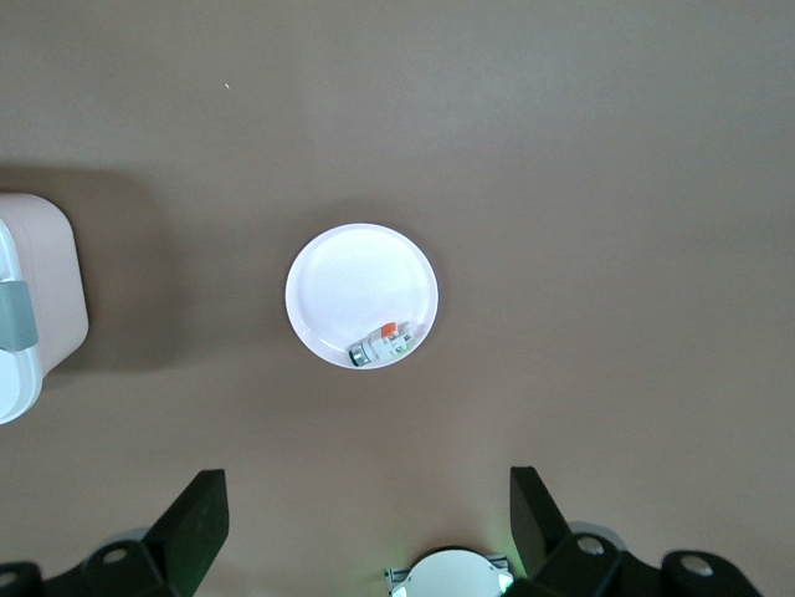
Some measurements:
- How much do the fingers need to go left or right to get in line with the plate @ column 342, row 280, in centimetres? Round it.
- 6 cm to the left to line up with the plate @ column 342, row 280.
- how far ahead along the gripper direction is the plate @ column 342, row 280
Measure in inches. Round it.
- Estimated 17 in.
